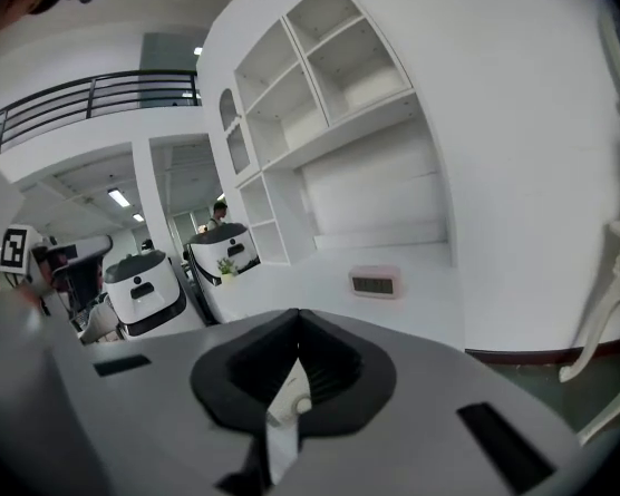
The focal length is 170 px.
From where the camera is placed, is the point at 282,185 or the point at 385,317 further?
the point at 282,185

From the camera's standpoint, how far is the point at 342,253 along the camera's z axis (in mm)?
844

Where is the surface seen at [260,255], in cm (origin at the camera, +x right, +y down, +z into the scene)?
(-31.4, 5.2, 103.9)

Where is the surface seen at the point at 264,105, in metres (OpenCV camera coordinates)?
(-0.216, -0.694, 0.633)

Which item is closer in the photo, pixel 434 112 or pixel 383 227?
pixel 434 112

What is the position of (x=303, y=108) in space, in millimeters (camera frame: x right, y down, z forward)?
(-24, -738, 718)

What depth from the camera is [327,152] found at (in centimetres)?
73.6

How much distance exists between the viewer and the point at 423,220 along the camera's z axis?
0.641 m

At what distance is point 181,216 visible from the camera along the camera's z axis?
526.1 cm

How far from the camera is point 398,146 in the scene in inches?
23.04

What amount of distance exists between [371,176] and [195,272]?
1579 millimetres

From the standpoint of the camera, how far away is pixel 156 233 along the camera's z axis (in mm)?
1400

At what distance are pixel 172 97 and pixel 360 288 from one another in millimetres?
3183

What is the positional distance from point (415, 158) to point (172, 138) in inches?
98.44

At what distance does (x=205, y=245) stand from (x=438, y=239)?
1493 mm

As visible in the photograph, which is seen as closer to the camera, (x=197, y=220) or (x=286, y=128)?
(x=286, y=128)

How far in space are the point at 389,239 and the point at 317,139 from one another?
0.535 metres

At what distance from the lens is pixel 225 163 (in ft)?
5.176

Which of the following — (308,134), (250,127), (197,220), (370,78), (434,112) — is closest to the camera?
(434,112)

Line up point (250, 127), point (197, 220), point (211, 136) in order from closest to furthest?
point (250, 127)
point (211, 136)
point (197, 220)

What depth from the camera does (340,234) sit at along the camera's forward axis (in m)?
0.904

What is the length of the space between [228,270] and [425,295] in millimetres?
1061

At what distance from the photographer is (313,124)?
2.398ft
